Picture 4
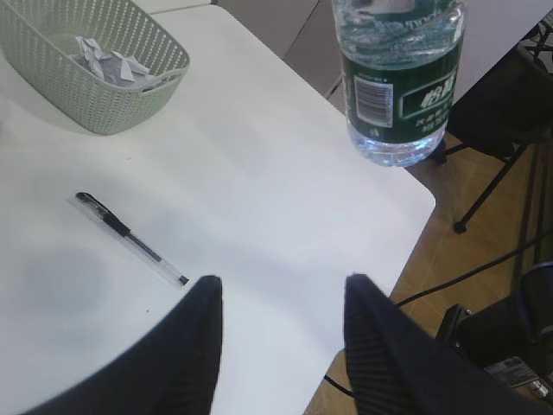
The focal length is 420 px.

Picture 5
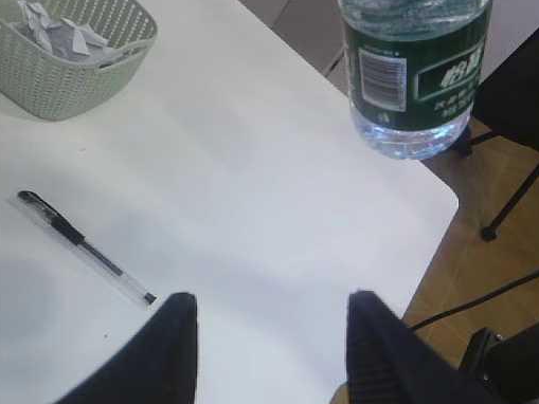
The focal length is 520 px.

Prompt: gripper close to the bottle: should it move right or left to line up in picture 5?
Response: Right

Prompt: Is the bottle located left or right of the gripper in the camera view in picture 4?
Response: Right

